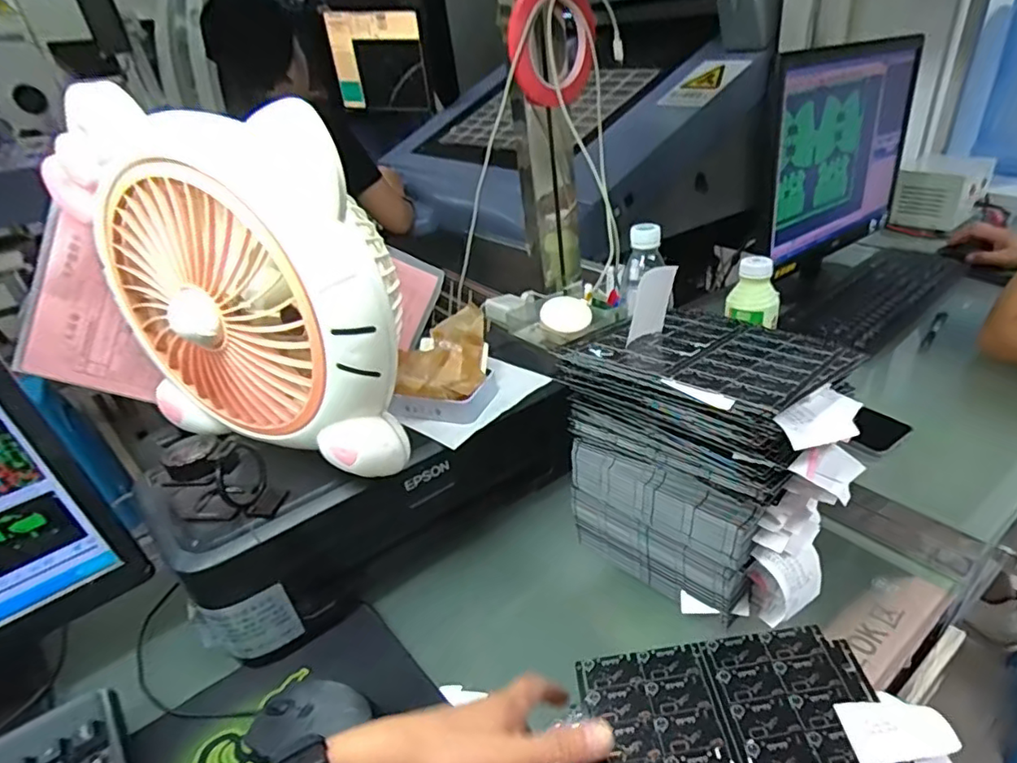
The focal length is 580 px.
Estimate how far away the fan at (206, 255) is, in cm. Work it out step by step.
Endpoints: (69, 88), (405, 467)
True size ≈ 38.6 cm
Size in the image = sqrt((405 - 69)^2 + (467 - 88)^2) = 506 px
Depth = focal length * true size / size in the image = 580 * 38.6 / 506 = 44.2 cm
